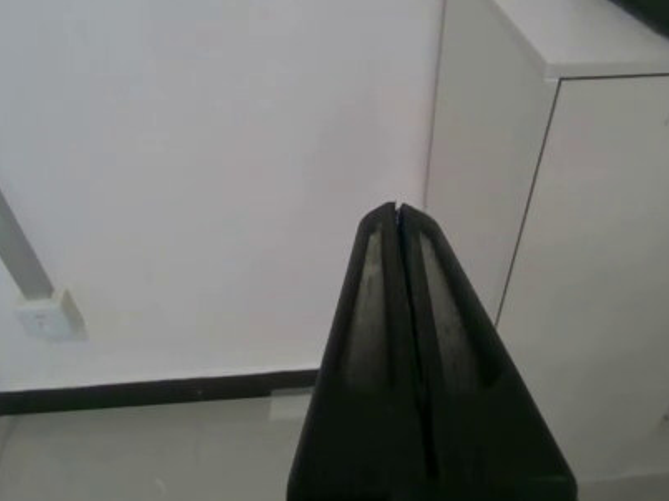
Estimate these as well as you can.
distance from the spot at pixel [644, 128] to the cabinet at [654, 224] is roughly 4 inches
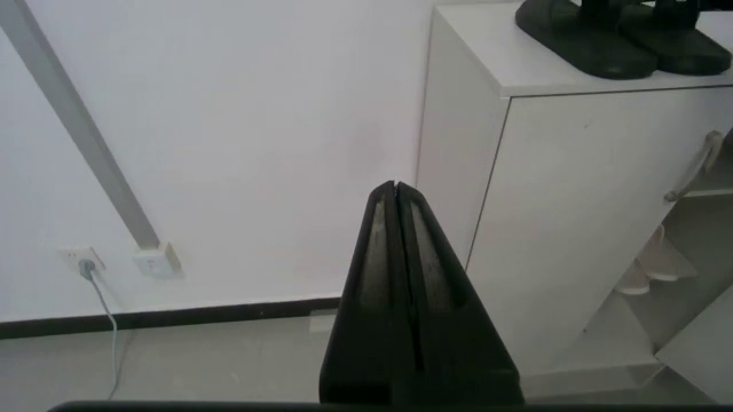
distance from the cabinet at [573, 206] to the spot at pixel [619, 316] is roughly 27 inches
